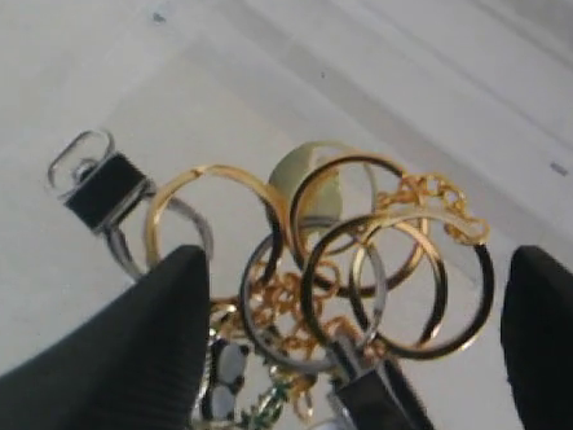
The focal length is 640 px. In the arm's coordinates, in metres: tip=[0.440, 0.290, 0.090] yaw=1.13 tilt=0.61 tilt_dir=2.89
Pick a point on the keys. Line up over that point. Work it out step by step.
Keys: pixel (347, 272)
Going straight down, the gripper lands at: (383, 289)
Gap right in the picture ≈ -0.010 m
Gap up in the picture ≈ 0.004 m
Picture right, in the arm's axes = (cos(yaw), sin(yaw)) = (cos(1.13), sin(1.13)) = (0.427, 0.904)
Picture up, in the arm's axes = (-sin(yaw), cos(yaw)) = (-0.904, 0.427)
Move = gap right × picture right + gap up × picture up = -0.010 × (0.427, 0.904) + 0.004 × (-0.904, 0.427) = (-0.008, -0.007) m
Target = tip + move = (0.440, 0.290) + (-0.008, -0.007) = (0.432, 0.283) m
Length of the move = √((-0.008)² + (-0.007)²) = 0.011 m
Lined up to begin with (within 0.02 m)? 0.011 < 0.02, so yes
